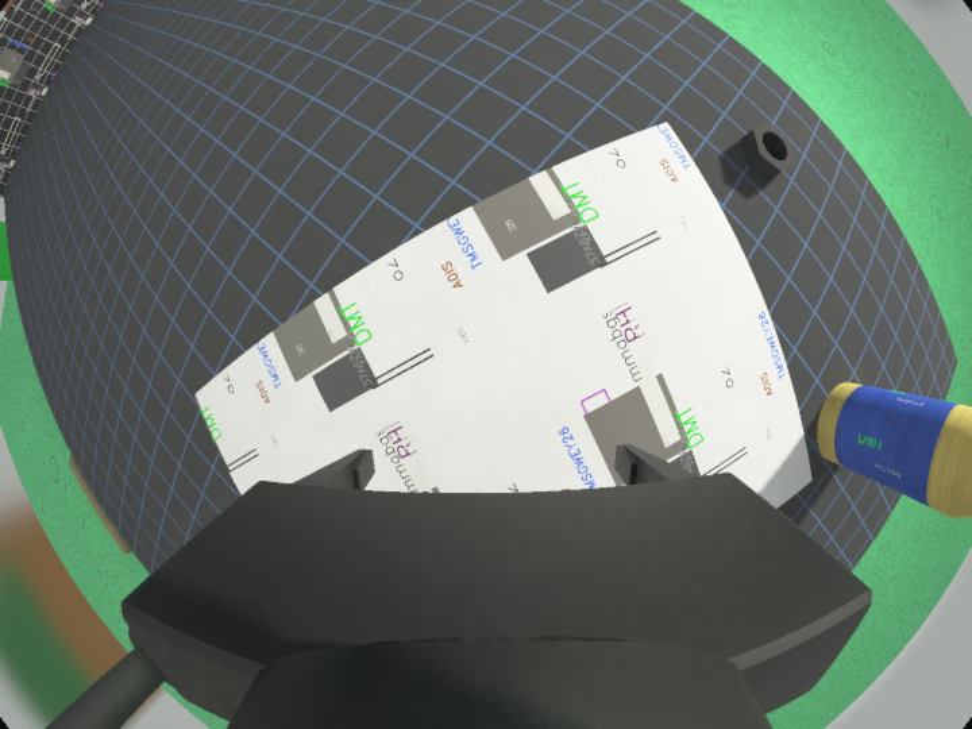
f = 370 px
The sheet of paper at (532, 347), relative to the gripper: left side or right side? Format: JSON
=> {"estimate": "right"}
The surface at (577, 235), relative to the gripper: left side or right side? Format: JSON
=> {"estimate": "right"}
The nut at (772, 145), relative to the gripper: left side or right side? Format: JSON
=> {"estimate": "right"}
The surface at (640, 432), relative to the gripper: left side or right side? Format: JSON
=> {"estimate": "right"}
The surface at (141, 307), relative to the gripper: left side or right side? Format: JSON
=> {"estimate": "left"}
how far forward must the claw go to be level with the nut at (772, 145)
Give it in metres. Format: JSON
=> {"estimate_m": 0.025}
